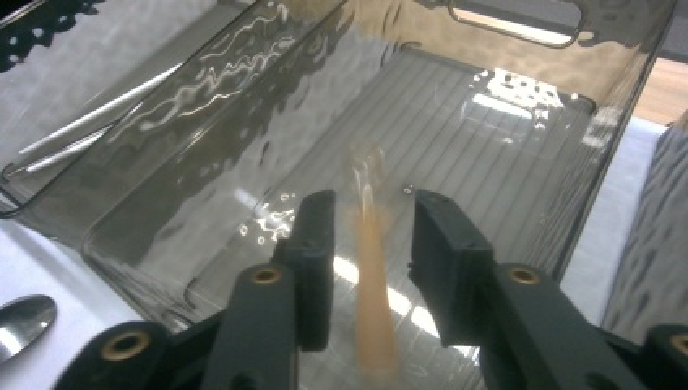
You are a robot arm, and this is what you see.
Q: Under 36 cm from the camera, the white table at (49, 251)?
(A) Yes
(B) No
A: (A) Yes
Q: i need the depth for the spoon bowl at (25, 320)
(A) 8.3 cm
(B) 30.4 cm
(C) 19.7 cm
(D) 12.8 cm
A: (C) 19.7 cm
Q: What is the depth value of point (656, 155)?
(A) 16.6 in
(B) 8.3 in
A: (B) 8.3 in
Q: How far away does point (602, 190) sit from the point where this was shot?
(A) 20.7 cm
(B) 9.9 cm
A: (A) 20.7 cm
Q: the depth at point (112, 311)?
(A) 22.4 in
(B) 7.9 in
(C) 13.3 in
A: (B) 7.9 in
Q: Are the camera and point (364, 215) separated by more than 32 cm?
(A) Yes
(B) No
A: (B) No
